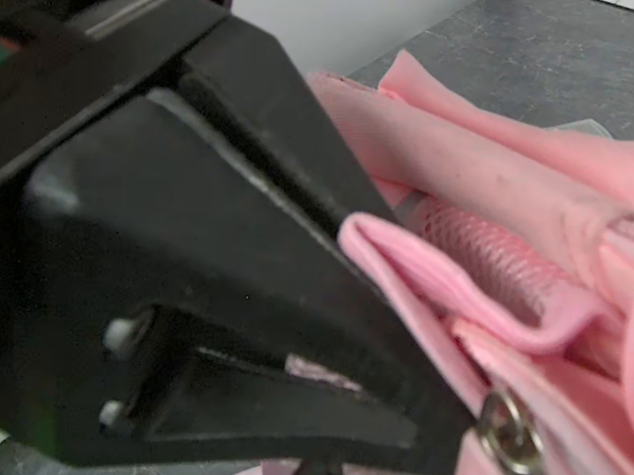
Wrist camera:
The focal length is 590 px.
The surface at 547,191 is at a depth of 9.2cm.
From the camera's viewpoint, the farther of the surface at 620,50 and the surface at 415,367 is the surface at 620,50.
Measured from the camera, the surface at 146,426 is 11.3cm away.
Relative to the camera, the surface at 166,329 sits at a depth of 11.0cm.
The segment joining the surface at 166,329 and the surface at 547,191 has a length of 6.8cm.
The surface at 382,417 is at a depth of 10.8cm.
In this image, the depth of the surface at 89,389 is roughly 10.2cm.
